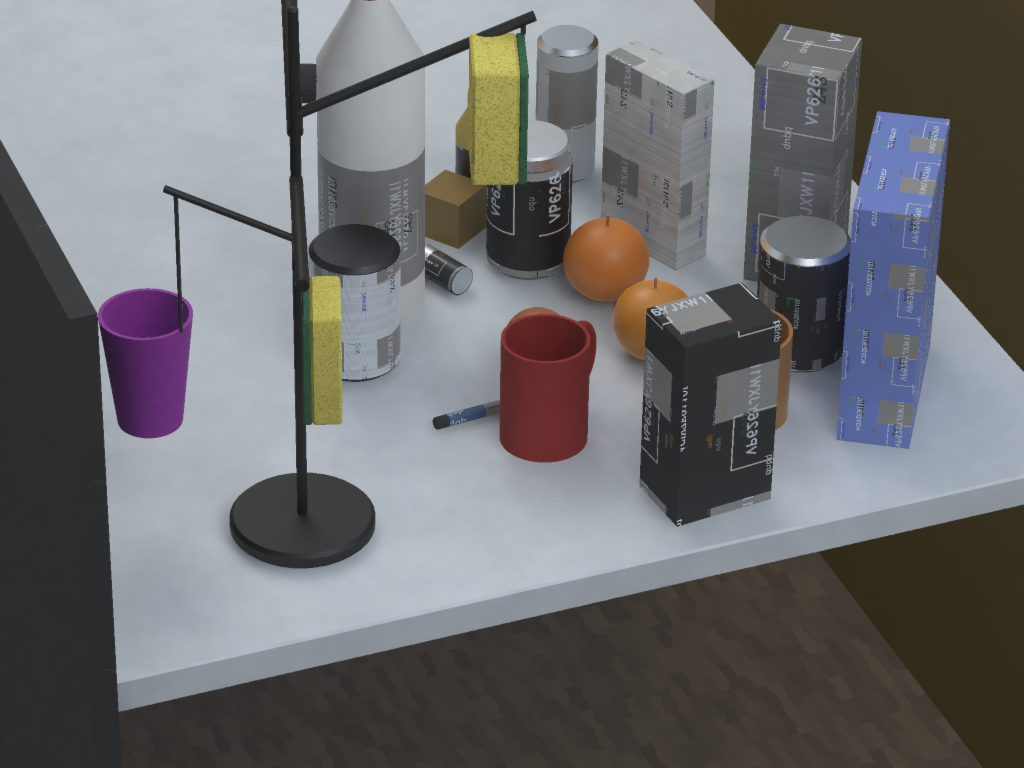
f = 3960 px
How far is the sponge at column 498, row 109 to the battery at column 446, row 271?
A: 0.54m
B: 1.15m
A: 0.54m
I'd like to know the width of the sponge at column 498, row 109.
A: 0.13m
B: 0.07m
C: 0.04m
C: 0.04m
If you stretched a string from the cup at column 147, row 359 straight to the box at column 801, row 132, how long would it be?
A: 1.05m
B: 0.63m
B: 0.63m
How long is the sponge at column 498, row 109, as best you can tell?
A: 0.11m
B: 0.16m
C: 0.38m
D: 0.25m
A: 0.11m
